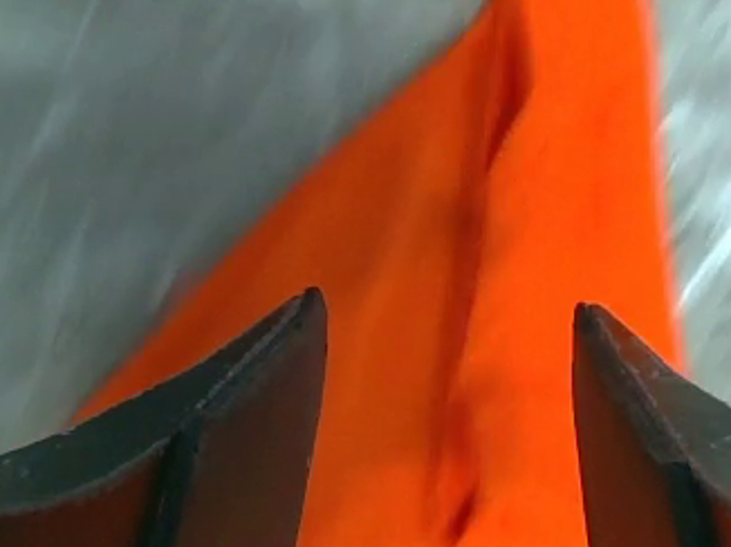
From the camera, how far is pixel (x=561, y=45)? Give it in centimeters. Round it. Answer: Its depth is about 17 centimeters.
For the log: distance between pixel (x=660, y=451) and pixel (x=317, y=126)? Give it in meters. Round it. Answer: Somewhere around 0.10 meters.
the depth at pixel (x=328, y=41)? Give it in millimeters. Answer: It's roughly 154 millimeters from the lens.
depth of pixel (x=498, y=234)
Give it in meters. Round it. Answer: 0.18 meters.
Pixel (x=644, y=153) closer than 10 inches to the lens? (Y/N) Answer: Y.
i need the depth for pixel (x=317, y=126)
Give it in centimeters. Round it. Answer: About 16 centimeters.
